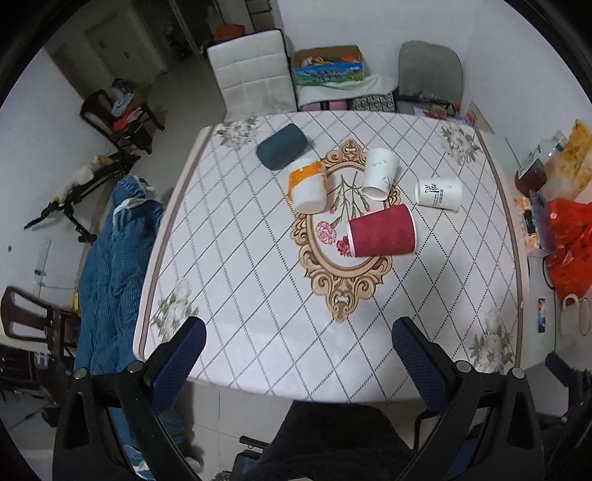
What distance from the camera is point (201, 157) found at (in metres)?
0.562

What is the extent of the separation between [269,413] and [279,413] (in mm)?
50

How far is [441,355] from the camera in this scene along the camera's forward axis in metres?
0.075

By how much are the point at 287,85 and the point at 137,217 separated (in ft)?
3.271

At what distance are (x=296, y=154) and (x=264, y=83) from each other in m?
0.847

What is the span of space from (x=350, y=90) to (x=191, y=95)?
230.3 cm

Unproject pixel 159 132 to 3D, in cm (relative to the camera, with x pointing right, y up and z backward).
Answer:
(-153.8, 131.3, -191.2)

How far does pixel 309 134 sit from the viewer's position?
523 mm

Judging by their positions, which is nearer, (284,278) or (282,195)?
(284,278)

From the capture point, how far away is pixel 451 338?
32.0 centimetres

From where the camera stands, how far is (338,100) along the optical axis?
0.914 metres

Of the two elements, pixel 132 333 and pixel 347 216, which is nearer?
pixel 347 216

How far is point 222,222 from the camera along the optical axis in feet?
1.544

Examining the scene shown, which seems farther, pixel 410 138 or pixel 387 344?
pixel 410 138

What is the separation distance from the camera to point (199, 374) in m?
0.364

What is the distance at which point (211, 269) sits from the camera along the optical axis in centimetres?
43.6

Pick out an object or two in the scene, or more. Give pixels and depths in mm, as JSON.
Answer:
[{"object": "table", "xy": [237, 281], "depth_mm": 419}]

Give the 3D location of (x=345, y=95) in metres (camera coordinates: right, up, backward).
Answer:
(0.230, 0.752, -0.891)
